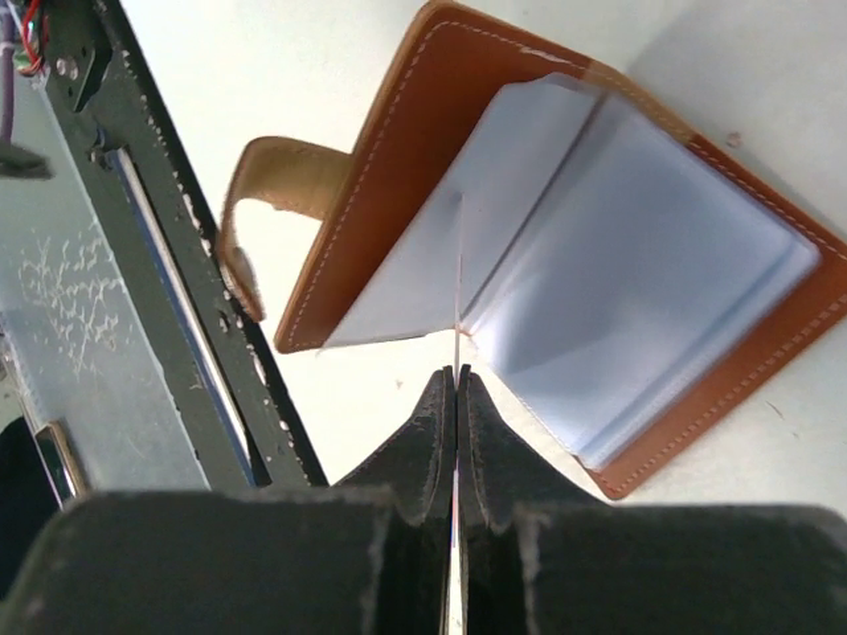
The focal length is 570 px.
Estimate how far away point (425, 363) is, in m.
0.24
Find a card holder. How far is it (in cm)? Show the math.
Location: (802, 278)
Edge pixels: (336, 161), (788, 360)
Size in the image = sqrt((788 - 336)**2 + (360 - 161)**2) = 494 px
Physical size ~ 12.6 cm
Depth = focal length * physical size / size in the image = 570 * 12.6 / 494 = 14.5 cm
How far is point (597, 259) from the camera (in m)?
0.16
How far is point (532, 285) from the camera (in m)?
0.18
